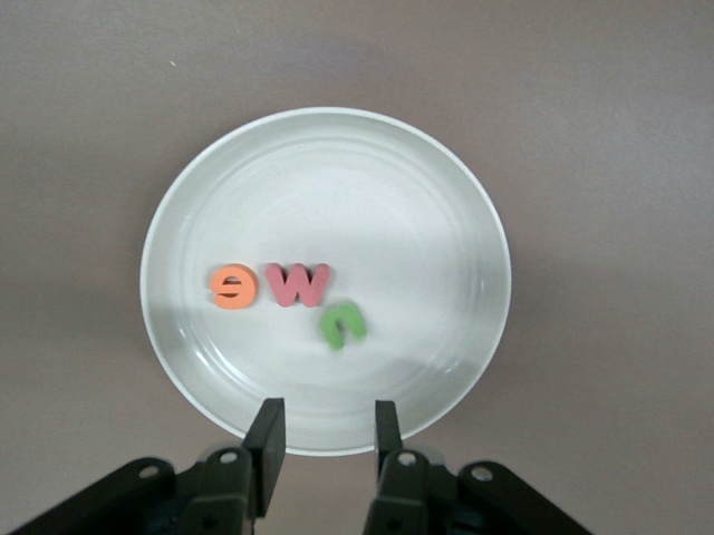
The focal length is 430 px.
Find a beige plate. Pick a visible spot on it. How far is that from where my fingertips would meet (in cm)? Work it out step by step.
Where the fingertips would meet: at (331, 426), depth: about 16.4 cm
Beige plate: at (335, 167), depth: about 23.1 cm
Ahead = object depth - fingertip depth = 23.1 - 16.4 = 6.7 cm
Right of the fingertips: about -0.2 cm
Down from the fingertips: about -11.4 cm
Straight-line distance = sqrt(ahead^2 + right^2 + down^2) = sqrt(6.7^2 + (-0.2)^2 + (-11.4)^2) = 13.2 cm
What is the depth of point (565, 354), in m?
0.281
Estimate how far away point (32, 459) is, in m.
0.273
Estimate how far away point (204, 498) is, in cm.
9.8
